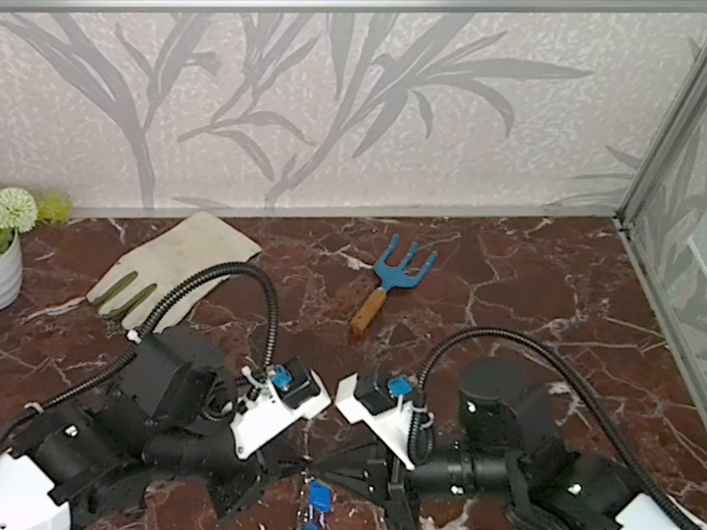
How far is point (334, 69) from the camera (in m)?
1.086
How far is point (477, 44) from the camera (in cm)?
106.0
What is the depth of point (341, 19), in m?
1.025
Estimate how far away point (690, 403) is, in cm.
102.4
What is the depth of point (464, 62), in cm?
107.8
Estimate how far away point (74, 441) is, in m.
0.541
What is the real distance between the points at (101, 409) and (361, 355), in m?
0.553
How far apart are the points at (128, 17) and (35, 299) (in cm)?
43.2
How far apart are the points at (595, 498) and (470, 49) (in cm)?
69.8
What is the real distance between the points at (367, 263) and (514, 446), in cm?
59.4
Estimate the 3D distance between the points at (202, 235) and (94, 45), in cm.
33.5
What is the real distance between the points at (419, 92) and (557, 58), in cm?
19.7
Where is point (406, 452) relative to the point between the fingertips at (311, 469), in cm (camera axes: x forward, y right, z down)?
-8.2, 7.4, -3.5
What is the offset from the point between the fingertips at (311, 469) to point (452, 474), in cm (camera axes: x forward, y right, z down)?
-7.6, 11.5, -1.5
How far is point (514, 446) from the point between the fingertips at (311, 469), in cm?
20.2
